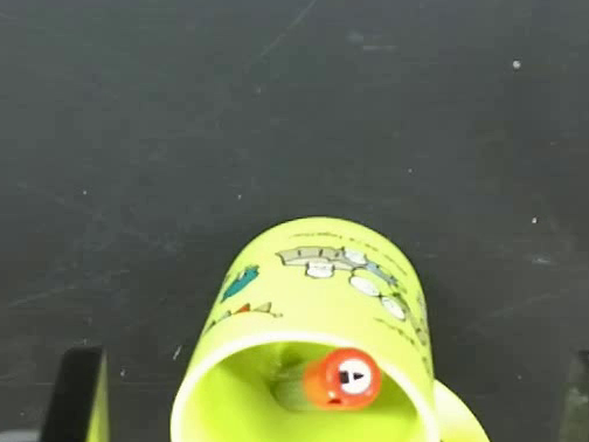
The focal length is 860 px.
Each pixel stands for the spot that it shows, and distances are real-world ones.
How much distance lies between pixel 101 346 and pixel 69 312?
0.02m

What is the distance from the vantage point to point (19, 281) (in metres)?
0.37

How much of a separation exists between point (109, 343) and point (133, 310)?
0.02 m

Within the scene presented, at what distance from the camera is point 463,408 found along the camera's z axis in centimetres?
34.2

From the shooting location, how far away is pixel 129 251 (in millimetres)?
361

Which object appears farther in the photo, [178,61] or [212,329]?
[178,61]

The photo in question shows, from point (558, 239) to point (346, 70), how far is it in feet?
0.34

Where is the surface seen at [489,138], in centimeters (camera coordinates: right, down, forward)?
(7.0, -3.0, 32.9)

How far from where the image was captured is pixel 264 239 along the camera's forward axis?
13.44 inches

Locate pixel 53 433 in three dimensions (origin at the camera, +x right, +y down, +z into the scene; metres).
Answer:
(-0.036, 0.031, 0.122)

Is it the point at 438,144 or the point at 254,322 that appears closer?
the point at 254,322

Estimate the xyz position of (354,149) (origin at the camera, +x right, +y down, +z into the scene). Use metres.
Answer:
(0.022, -0.027, 0.335)

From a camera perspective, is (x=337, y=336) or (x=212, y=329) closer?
(x=337, y=336)

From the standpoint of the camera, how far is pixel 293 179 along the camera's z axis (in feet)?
1.12

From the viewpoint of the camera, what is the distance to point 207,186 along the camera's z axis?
346 millimetres

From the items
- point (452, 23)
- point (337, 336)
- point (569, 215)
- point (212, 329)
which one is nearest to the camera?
point (337, 336)

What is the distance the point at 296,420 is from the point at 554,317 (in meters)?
0.11

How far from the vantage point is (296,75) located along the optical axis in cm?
32.6

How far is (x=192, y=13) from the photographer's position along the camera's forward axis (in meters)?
0.32

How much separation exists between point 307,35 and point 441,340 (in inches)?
5.36

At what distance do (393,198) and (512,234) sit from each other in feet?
0.15

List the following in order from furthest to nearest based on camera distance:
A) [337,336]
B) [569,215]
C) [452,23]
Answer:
[569,215] → [452,23] → [337,336]

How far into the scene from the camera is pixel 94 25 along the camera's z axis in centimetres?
32.6
